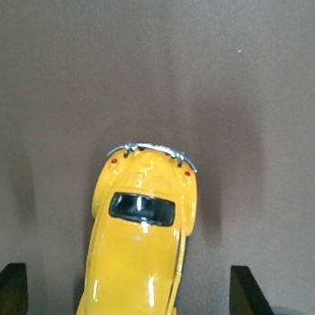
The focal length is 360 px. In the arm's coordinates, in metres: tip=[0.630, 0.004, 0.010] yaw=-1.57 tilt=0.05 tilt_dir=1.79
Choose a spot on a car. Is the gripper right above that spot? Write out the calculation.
Car: pixel (135, 268)
Spot straight below the gripper: (131, 274)
Offset right in the picture ≈ 0.003 m
Offset up in the picture ≈ 0.011 m
Picture right, in the arm's axes = (cos(yaw), sin(yaw)) = (cos(-1.57), sin(-1.57)) = (0.001, -1.000)
Picture up, in the arm's axes = (-sin(yaw), cos(yaw)) = (1.000, 0.001)
Move = offset right * picture right + offset up * picture up = 0.003 * (0.001, -1.000) + 0.011 * (1.000, 0.001) = (0.011, -0.003) m
Target = tip + move = (0.630, 0.004) + (0.011, -0.003) = (0.641, 0.001) m
Distance to move = sqrt(0.011^2 + (-0.003)^2) = 0.011 m
Lined up (within 0.02 m)? 0.011 < 0.02, so yes
